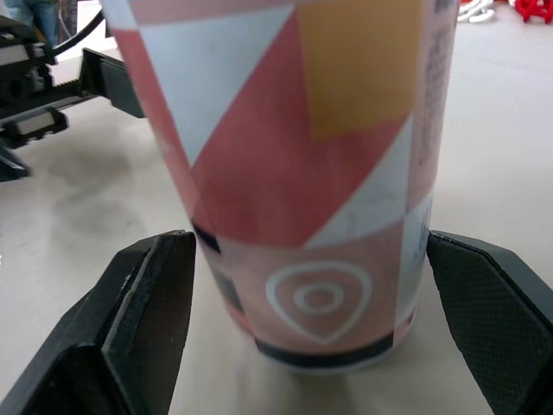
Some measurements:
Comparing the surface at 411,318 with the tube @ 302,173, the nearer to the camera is the tube @ 302,173.
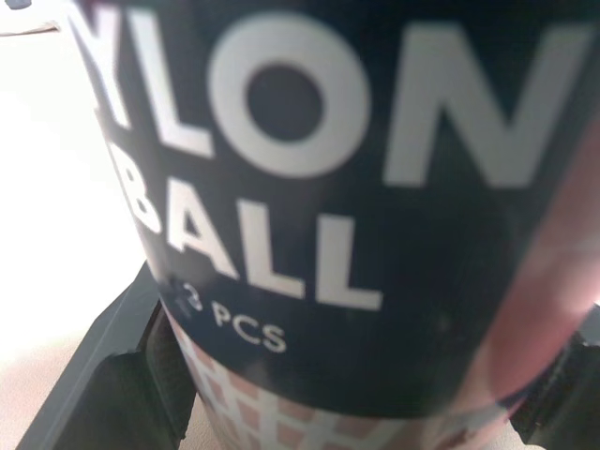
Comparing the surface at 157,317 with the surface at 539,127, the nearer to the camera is the surface at 539,127.
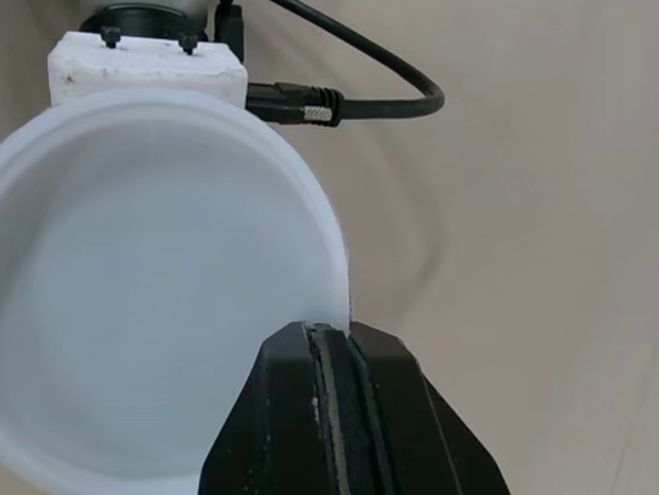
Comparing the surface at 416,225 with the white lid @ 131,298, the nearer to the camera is the white lid @ 131,298.
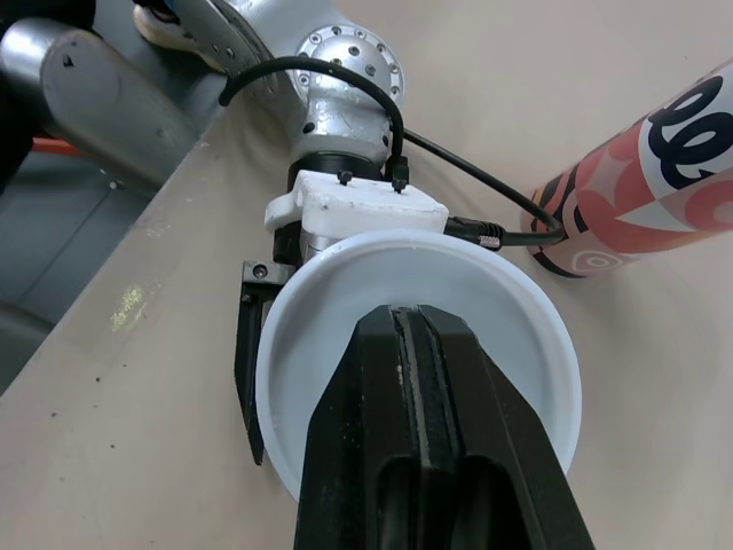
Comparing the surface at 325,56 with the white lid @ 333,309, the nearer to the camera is the white lid @ 333,309.
